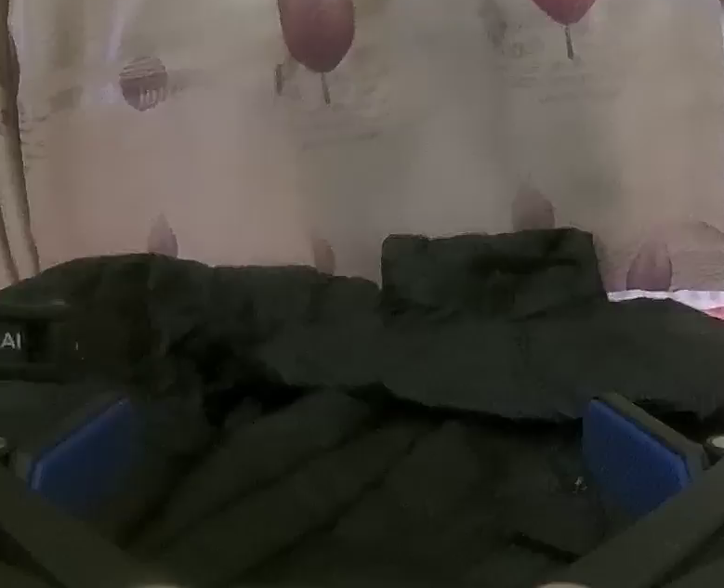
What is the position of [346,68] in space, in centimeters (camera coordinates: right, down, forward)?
(-1.7, -22.7, 67.8)

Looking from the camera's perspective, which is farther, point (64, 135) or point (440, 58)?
point (64, 135)

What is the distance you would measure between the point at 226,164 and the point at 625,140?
0.454 m

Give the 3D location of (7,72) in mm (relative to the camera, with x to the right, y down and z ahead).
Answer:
(-485, -293, 829)

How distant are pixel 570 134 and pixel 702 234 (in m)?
0.176

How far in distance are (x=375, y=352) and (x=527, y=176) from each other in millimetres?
244

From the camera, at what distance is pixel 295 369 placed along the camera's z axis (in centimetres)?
58.3

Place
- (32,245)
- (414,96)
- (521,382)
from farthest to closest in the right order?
1. (32,245)
2. (414,96)
3. (521,382)

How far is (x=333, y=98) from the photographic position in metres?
0.696

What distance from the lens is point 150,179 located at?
2.778 ft

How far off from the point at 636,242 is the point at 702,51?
20.5 centimetres

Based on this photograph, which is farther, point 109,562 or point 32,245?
point 32,245

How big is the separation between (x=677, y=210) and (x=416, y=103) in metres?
0.287

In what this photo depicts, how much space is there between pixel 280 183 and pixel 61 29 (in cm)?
35.5

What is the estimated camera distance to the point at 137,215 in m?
0.868

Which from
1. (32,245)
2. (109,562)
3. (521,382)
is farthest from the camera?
(32,245)

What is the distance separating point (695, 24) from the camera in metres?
0.563

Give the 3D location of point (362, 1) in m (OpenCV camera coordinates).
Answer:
(0.000, -0.286, 0.640)

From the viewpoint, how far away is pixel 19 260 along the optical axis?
91.2cm

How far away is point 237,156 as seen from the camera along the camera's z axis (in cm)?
80.0

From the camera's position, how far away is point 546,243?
0.675 metres

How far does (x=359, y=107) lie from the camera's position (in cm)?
69.4

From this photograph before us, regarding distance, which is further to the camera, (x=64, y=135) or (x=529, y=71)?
(x=64, y=135)
